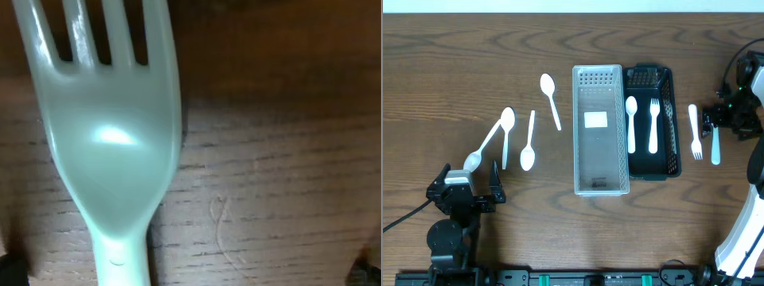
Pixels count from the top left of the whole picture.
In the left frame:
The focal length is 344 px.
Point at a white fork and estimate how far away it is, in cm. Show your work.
Position in the image: (109, 163)
Edge pixels: (58, 169), (181, 137)
Span in pixels = √((181 - 58)² + (169 - 137)²) = 127 px
True span ≈ 2.6 cm
Distance from the camera = focal length · true span / span in pixels = 344 · 2.6 / 127 = 7.0 cm
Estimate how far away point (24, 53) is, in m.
0.06
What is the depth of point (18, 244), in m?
0.09
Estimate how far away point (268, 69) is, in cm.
6.1
